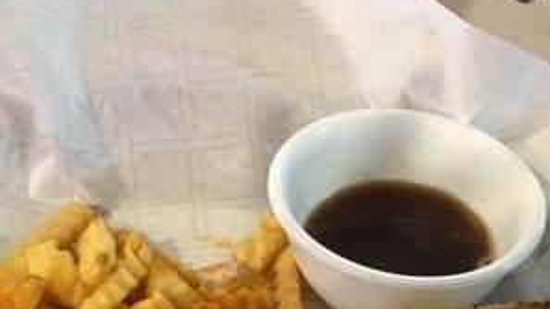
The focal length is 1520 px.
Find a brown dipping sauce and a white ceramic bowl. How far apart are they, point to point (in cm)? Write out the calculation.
Brown dipping sauce: pixel (402, 228), depth ≈ 57.9 cm
White ceramic bowl: pixel (410, 161), depth ≈ 59.6 cm
Difference in the image plane ≈ 2.8 cm
Depth difference = 59.6 - 57.9 = 1.7 cm
Straight-line distance = √(difference in the image plane² + depth difference²) = √(2.8² + 1.7²) = 3.3 cm
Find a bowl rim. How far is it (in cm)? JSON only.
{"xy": [382, 274], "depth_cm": 53.4}
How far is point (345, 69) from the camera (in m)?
0.62
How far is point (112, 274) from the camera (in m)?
0.54
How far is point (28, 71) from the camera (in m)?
0.59
